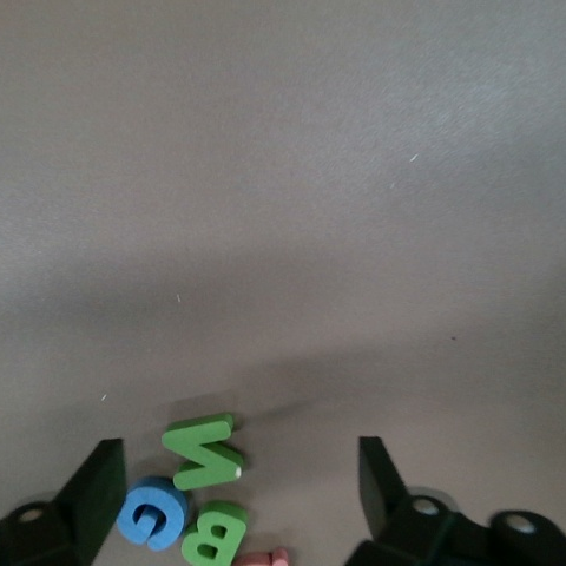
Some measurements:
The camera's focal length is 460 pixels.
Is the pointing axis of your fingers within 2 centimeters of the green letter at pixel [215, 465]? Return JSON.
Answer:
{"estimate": false}
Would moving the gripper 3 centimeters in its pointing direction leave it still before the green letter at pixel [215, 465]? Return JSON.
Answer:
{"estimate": true}
